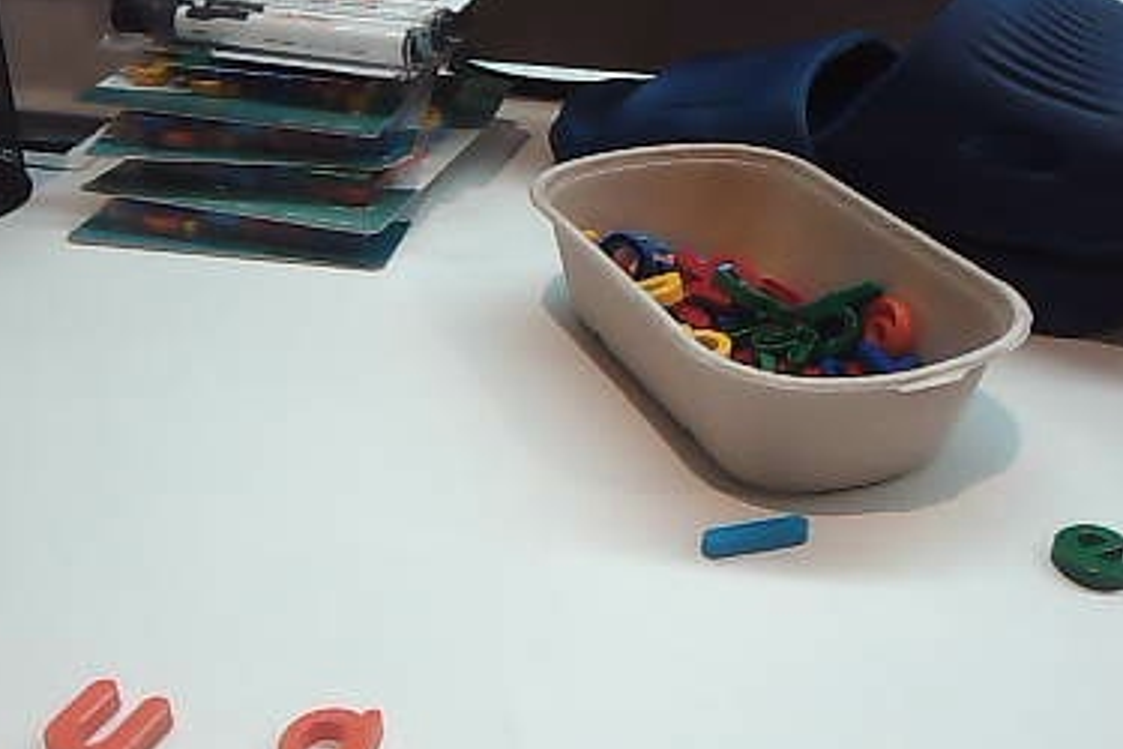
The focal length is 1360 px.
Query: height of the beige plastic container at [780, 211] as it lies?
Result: It's 1.8 inches tall.
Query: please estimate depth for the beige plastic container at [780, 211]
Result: 20.5 inches.
